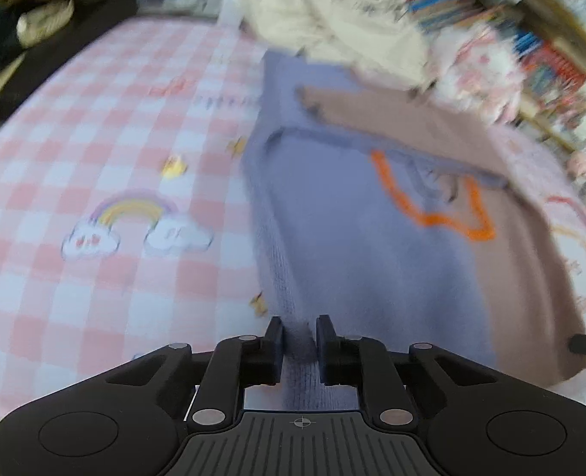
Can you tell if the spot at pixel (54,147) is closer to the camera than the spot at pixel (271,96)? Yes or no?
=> yes
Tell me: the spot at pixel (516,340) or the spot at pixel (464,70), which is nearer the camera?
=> Closer: the spot at pixel (516,340)
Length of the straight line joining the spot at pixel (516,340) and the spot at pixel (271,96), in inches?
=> approx 12.5 inches
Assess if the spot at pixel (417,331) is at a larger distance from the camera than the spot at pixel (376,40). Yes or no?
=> no
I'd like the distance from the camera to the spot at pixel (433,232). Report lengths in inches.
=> Close to 9.3 inches.
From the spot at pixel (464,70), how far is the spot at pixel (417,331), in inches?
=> About 19.2 inches, straight-line.
